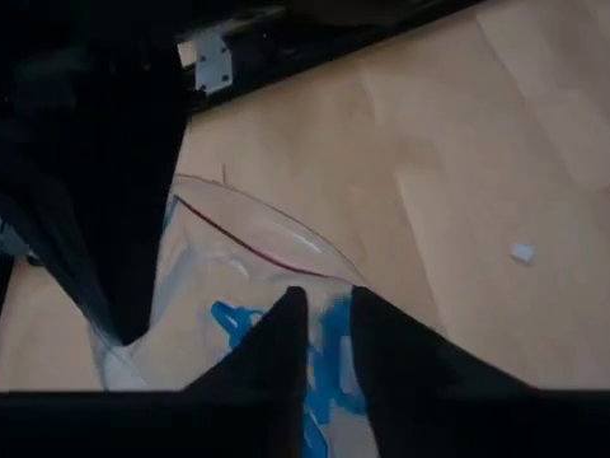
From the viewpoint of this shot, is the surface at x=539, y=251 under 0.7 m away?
yes

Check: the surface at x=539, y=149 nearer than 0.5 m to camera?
yes

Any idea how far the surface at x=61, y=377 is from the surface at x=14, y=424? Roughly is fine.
around 0.44 m

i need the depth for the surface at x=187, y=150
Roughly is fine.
around 0.49 m

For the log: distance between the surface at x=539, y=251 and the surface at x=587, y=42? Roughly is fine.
around 0.22 m

